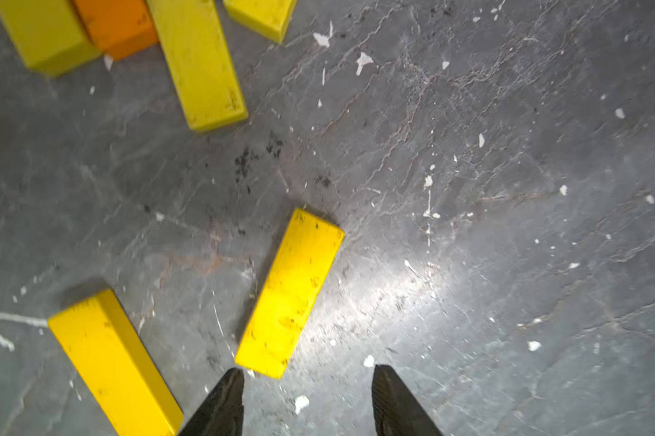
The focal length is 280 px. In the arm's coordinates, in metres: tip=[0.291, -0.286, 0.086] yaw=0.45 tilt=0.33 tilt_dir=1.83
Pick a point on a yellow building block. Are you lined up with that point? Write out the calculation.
Yellow building block: pixel (191, 34)
Going straight down, the gripper lands at: (302, 310)
Gap right in the picture ~ -0.051 m
Gap up in the picture ~ 0.130 m
Picture right, in the arm's axes = (cos(yaw), sin(yaw)) = (cos(0.45), sin(0.45)) = (0.900, 0.435)
Picture up, in the arm's axes = (-sin(yaw), cos(yaw)) = (-0.435, 0.900)
Move = gap right * picture right + gap up * picture up = -0.051 * (0.900, 0.435) + 0.130 * (-0.435, 0.900) = (-0.102, 0.095) m
Goal = tip + move = (0.291, -0.286) + (-0.102, 0.095) = (0.189, -0.191) m
Distance to move = sqrt((-0.102)**2 + 0.095**2) = 0.139 m
Lined up (within 0.02 m)? 0.139 >= 0.02, so no
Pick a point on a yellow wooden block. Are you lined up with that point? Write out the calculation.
Yellow wooden block: pixel (43, 23)
Going straight down, the gripper lands at: (302, 310)
Gap right in the picture ~ -0.117 m
Gap up in the picture ~ 0.133 m
Picture right, in the arm's axes = (cos(yaw), sin(yaw)) = (cos(0.45), sin(0.45)) = (0.900, 0.435)
Picture up, in the arm's axes = (-sin(yaw), cos(yaw)) = (-0.435, 0.900)
Move = gap right * picture right + gap up * picture up = -0.117 * (0.900, 0.435) + 0.133 * (-0.435, 0.900) = (-0.163, 0.069) m
Goal = tip + move = (0.291, -0.286) + (-0.163, 0.069) = (0.128, -0.217) m
Distance to move = sqrt((-0.163)**2 + 0.069**2) = 0.177 m
Lined up (within 0.02 m)? 0.177 >= 0.02, so no
